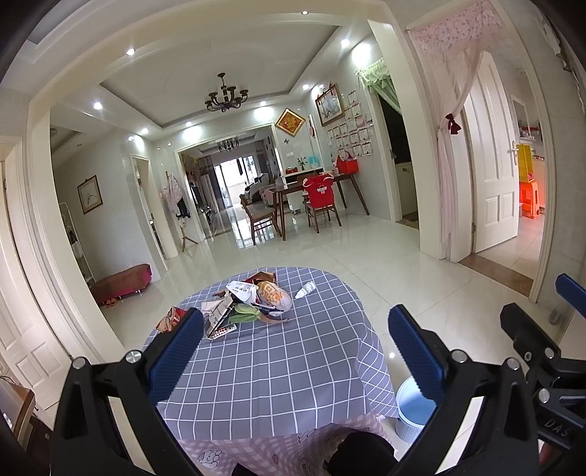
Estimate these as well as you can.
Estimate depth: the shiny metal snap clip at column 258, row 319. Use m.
I can't spot any shiny metal snap clip.
Point to a grey checked tablecloth, then give the depth in m.
column 271, row 366, 0.35 metres
